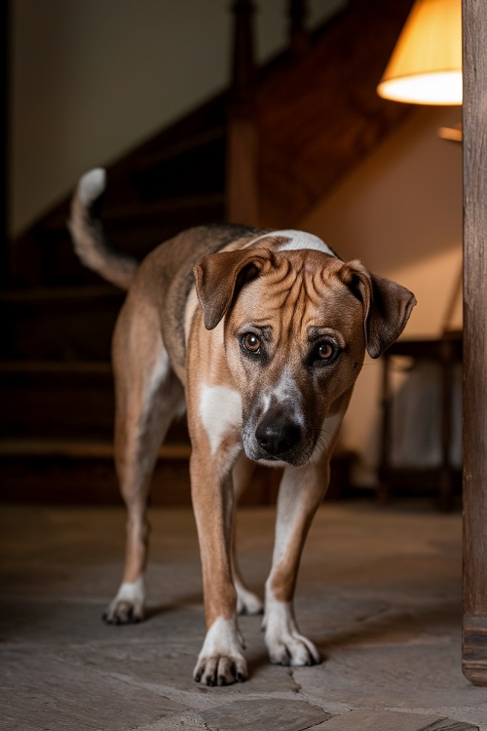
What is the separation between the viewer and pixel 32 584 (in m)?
3.23

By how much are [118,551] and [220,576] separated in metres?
1.60

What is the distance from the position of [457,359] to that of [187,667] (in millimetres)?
3119

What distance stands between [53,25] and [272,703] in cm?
584

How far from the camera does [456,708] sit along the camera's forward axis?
2.06 m

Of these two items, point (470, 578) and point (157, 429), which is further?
point (157, 429)

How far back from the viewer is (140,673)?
230cm

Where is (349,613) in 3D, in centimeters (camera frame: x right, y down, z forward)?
(30, 71, 292)

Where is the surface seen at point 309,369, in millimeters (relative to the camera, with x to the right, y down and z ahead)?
(142, 9, 2199)

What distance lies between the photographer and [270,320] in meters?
2.22

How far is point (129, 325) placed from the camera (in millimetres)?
3088

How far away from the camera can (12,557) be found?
3693 millimetres

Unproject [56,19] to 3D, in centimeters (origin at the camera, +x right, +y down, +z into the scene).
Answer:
(-127, -235, 690)

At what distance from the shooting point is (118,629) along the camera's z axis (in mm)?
2730

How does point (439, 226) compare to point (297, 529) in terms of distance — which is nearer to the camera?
point (297, 529)

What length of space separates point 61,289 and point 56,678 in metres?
3.80

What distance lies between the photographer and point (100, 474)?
5004 mm

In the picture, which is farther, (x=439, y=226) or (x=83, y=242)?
(x=439, y=226)

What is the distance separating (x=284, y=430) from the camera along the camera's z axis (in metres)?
2.11

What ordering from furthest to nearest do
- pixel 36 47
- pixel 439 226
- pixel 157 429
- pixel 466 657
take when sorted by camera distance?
pixel 36 47, pixel 439 226, pixel 157 429, pixel 466 657

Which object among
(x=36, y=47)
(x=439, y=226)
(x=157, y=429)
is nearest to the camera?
(x=157, y=429)

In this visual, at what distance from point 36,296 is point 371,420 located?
2.01m

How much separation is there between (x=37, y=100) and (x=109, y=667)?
208 inches
